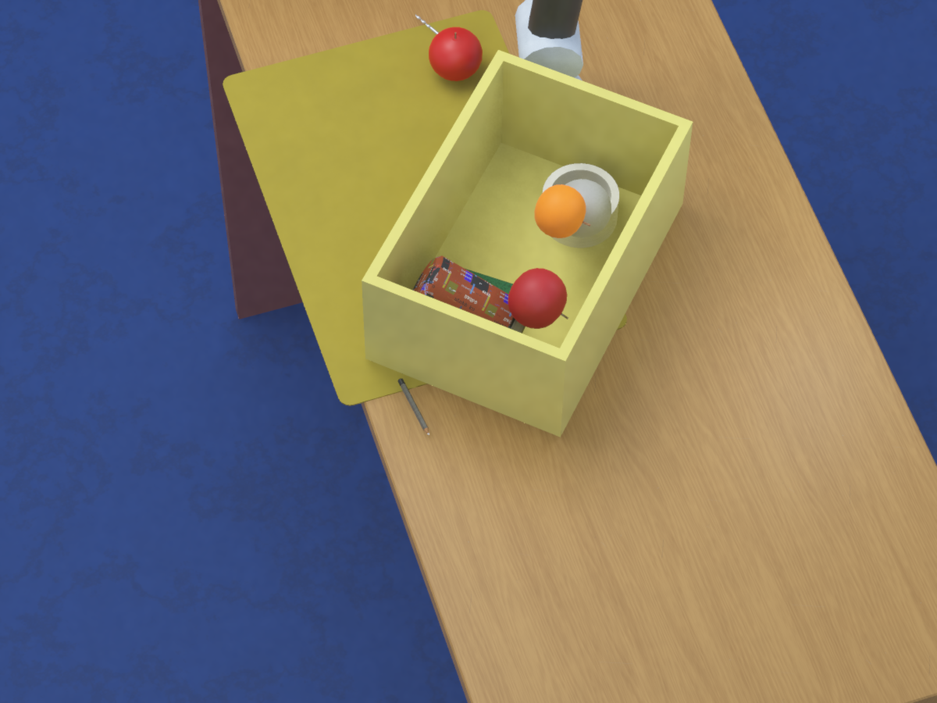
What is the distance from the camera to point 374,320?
10.494 ft

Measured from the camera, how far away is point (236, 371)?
4.344 m

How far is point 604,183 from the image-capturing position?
3.372m

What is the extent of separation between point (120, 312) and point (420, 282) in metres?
1.299

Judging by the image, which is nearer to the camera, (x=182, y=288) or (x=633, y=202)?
(x=633, y=202)

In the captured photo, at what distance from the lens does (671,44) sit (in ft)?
11.647

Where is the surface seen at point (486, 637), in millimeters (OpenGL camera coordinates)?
(20, -327, -3082)

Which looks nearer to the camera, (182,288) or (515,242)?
(515,242)

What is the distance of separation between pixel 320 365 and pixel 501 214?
101.6cm

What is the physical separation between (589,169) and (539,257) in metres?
0.127

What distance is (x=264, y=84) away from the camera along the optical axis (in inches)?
138.09

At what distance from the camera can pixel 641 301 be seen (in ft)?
10.928

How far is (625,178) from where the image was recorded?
339.7 cm

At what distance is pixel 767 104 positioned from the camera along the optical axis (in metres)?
4.643

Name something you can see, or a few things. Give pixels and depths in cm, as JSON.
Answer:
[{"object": "pencil", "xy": [413, 405], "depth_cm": 323.8}]

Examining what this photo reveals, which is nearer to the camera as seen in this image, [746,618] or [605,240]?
[746,618]

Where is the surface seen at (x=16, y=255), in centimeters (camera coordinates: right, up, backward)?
(-75.0, 16.0, -446.4)

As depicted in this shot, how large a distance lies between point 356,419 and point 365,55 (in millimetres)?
911
